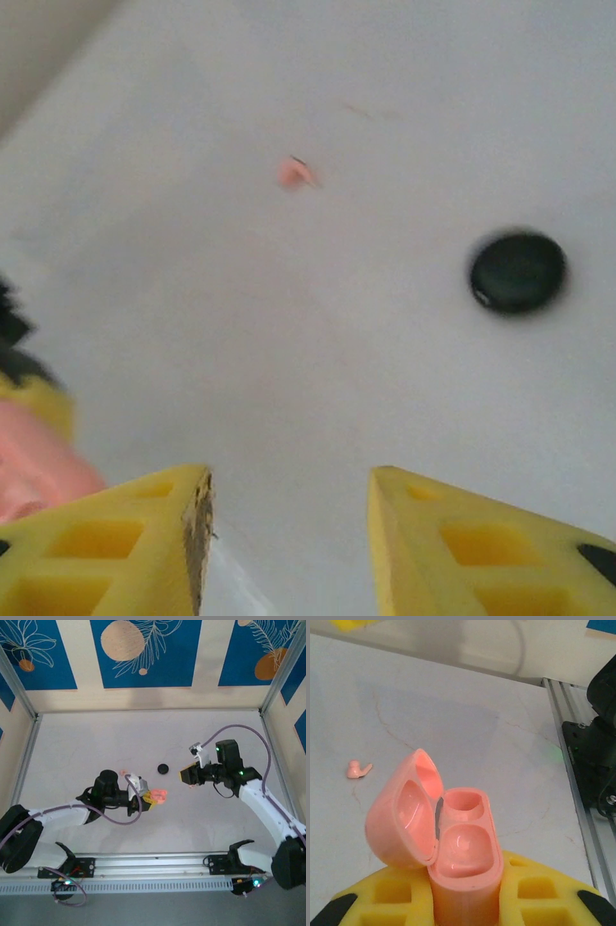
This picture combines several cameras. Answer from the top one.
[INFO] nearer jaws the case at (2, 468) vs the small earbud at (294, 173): The case.
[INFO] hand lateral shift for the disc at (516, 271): Right by 11.9 cm.
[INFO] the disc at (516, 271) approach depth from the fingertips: 17.5 cm.
